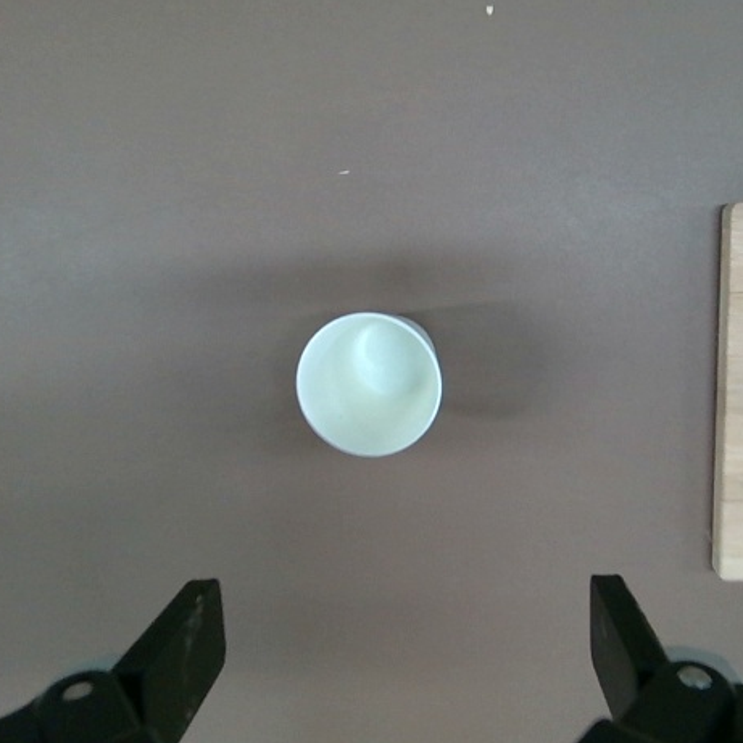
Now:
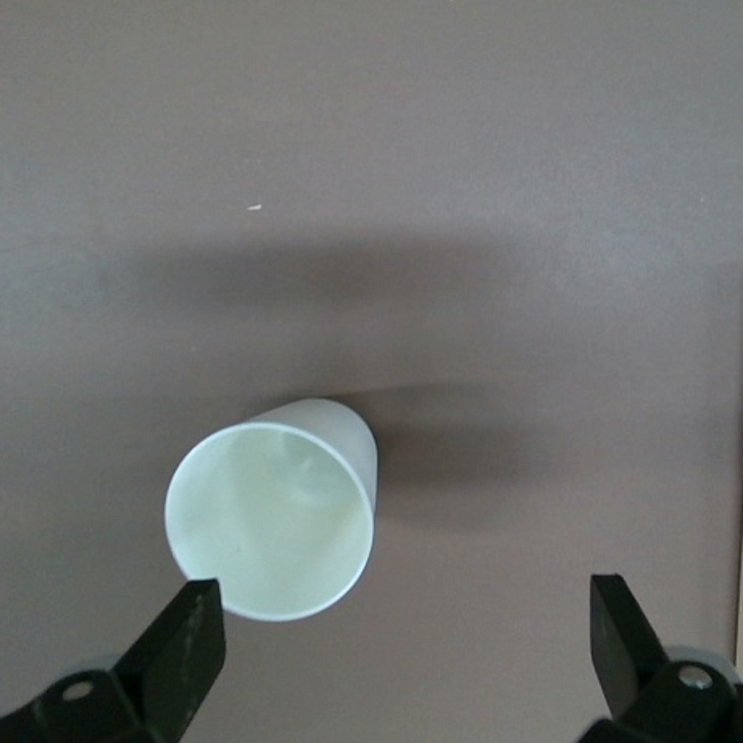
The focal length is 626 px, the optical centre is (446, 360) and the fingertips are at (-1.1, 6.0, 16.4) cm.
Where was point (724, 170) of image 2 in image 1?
[695, 136]
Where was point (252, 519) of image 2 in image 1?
[346, 400]
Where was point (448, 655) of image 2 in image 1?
[489, 514]
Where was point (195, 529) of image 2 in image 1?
[313, 398]
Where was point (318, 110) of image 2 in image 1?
[390, 98]
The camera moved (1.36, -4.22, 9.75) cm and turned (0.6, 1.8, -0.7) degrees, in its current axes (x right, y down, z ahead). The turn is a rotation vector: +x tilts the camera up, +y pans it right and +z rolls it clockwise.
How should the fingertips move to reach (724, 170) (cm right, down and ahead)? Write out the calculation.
Same point in image 1: (695, 136)
Lens distortion: small
Without the rotation = (695, 136) rotated by (-0.6, -1.8, 0.7) degrees = (674, 149)
Parallax in x = 674 - 724 = -50 px
Pixels from centre = 674 - 446 = 228 px
Depth = (focal length · move right - pixels from centre · move ahead) / parallax = (626 · 1.36 - 228 · 9.75) / (-50) = (851.36 - 2223) / (-50) = -1371.64 / (-50) = 27.4 cm
Right of the camera ≈ 12.3 cm
Down from the camera ≈ -8.4 cm
From the fingertips = (right, down, depth) - fingertips = (12.3, -8.4, 27.4) - (-1.1, 6.0, 16.4) = (13.4, -14.4, 11.0) cm
Between the fingers? no
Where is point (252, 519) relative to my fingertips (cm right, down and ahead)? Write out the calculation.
Same point in image 1: (346, 400)
Lens distortion: small
Without the rotation = (346, 400) rotated by (-0.6, -1.8, 0.7) degrees = (325, 405)
Parallax in y = 405 - 519 = -114 px
Pixels from centre = 405 - 360 = 45 px
Depth = (focal length · move down - pixels from centre · move ahead) / parallax = (626 · (-4.22) - 45 · 9.75) / (-114) = (-2641.72 - 438.75) / (-114) = -3080.47 / (-114) = 27.0 cm
Right of the camera = (x - centre x) · depth / focal length = (252 - 446) · 27.0 / 626 = -8.4 cm
Down from the camera = (y - centre y) · depth / focal length = (519 - 360) · 27.0 / 626 = 6.9 cm
From the fingertips = (right, down, depth) - fingertips = (-8.4, 6.9, 27.0) - (-1.1, 6.0, 16.4) = (-7.3, 0.9, 10.6) cm
Between the fingers? no
